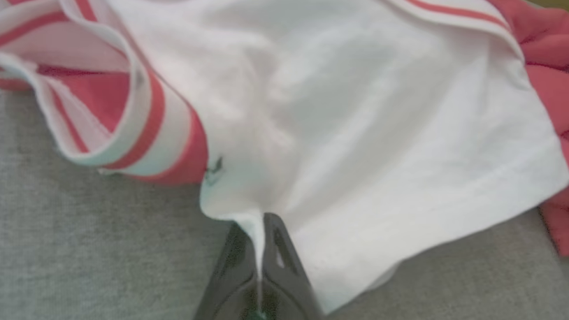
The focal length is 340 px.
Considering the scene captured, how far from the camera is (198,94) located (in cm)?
8.6

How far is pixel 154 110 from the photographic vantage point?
72mm

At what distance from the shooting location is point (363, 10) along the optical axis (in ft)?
0.36

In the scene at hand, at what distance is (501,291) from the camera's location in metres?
0.13

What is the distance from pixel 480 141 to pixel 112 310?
0.12 meters

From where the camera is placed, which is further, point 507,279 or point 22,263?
point 507,279

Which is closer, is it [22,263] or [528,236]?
[22,263]

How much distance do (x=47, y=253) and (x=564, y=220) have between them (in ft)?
0.64

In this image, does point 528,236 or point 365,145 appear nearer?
point 365,145

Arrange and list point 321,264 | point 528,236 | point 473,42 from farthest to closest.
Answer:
point 528,236, point 473,42, point 321,264

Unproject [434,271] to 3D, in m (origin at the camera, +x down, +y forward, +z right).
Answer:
(0.039, 0.119, 0.052)

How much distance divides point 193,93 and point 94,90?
2.6 cm

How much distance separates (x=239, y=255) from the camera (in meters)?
0.09

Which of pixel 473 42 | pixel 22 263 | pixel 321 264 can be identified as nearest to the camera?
pixel 22 263

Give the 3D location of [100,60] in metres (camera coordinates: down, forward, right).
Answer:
(-0.026, 0.089, -0.048)

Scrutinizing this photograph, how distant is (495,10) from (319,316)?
12.6 centimetres

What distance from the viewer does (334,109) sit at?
10.8 cm

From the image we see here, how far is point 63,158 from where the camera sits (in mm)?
92

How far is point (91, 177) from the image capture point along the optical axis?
9.2 cm

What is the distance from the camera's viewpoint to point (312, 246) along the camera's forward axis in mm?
100

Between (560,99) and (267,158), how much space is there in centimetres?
14.7

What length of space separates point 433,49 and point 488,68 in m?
0.03

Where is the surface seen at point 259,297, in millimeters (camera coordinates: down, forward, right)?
(32, 78, -6)
